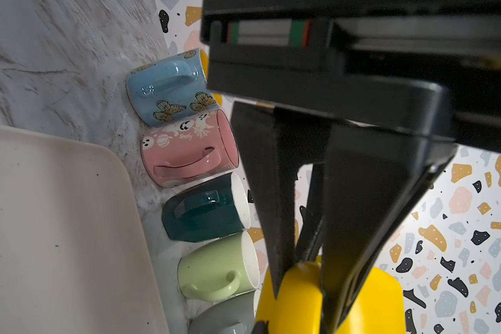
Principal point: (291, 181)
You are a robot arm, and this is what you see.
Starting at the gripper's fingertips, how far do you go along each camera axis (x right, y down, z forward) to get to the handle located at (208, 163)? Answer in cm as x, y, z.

(-10.0, -7.5, 23.2)

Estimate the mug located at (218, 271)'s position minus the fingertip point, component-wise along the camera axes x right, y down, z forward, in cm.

(-9.5, 6.2, 26.4)

